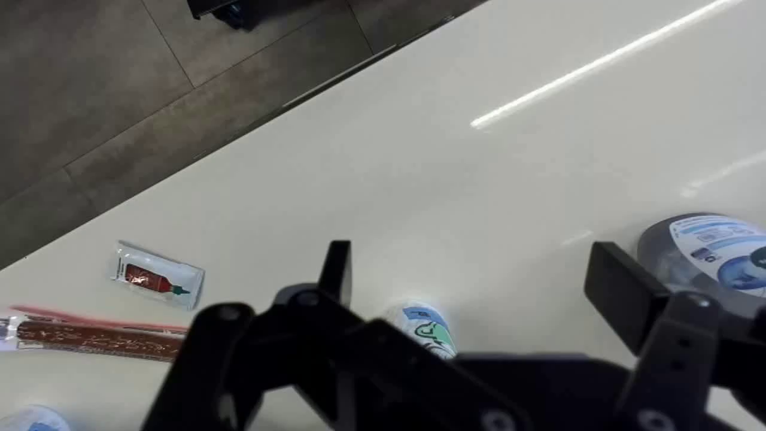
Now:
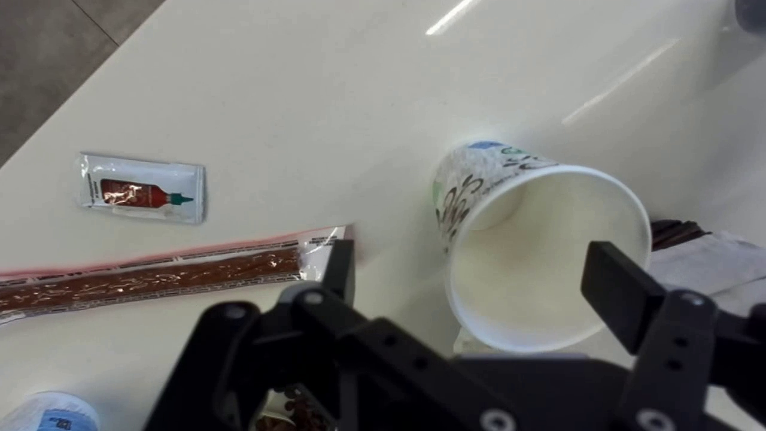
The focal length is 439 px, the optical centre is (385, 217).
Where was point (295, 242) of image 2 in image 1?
hidden
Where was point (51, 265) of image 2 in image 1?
[74, 313]
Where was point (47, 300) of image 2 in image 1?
[62, 340]
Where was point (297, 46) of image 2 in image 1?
[292, 206]
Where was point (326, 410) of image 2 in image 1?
on the gripper
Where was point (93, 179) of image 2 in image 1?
[122, 262]
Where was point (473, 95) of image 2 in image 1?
[417, 268]
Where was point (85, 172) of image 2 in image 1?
[118, 256]
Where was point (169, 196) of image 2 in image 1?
[172, 287]
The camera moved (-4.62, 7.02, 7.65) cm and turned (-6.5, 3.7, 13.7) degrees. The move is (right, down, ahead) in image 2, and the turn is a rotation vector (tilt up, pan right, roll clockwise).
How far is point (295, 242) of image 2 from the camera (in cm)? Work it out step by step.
In image 1: hidden, so can't triangulate
Depth by eye ≈ 29.1 cm
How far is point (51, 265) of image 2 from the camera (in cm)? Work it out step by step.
In image 1: (74, 313)
Lens distortion: small
Corrected for the turn = (74, 313) rotated by (6.5, -3.7, -13.7) degrees = (66, 341)
Disparity in y = 341 − 265 = 76 px
Pixels from centre = 341 − 217 = 124 px
Depth = (focal length × move down − pixels from centre × move ahead) ÷ disparity = (439 × 7.02 − 124 × 7.65) ÷ 76 = (3081.78 − 948.6) ÷ 76 = 2133.18 ÷ 76 = 28.1 cm
